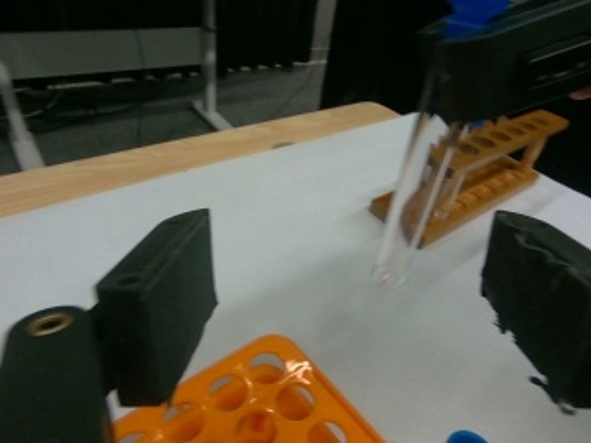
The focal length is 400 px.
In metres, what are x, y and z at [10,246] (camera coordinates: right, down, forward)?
(-0.214, 0.019, 0.309)

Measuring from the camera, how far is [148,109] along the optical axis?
190.5 cm

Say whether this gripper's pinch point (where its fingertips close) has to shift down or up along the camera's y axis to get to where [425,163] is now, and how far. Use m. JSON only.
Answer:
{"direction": "up", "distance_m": 0.028}

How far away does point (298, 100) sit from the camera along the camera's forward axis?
222.8 cm

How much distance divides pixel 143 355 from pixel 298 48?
2.76 meters

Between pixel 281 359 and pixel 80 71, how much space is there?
1678mm

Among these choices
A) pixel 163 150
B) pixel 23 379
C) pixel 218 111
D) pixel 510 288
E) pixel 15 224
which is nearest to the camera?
pixel 23 379

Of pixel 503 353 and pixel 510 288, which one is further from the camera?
pixel 503 353

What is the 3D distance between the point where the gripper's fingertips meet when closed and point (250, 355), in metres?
0.12

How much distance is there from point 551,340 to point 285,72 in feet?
8.68

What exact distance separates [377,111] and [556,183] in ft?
0.95

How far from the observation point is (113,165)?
445mm

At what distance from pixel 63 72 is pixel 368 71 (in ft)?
3.66

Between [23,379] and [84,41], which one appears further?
[84,41]

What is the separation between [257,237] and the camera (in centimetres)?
35.1

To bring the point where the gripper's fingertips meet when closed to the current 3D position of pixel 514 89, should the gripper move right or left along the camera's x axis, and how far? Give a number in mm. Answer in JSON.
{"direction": "right", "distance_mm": 46}

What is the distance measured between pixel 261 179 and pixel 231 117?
1.62 m

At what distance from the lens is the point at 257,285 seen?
1.010ft

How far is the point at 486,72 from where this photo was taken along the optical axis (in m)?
0.10

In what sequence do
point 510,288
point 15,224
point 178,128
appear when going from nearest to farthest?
point 510,288 → point 15,224 → point 178,128

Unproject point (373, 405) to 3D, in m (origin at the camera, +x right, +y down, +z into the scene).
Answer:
(0.048, 0.112, 0.242)

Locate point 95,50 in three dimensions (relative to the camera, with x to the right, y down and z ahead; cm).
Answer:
(-74.4, -63.6, 151.6)

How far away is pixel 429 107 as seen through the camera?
0.410 ft

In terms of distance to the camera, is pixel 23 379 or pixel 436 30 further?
pixel 436 30

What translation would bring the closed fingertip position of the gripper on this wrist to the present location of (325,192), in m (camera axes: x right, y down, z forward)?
(0.018, -0.037, 0.304)

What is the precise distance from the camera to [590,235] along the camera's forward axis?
41.6cm

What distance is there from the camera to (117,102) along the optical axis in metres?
1.92
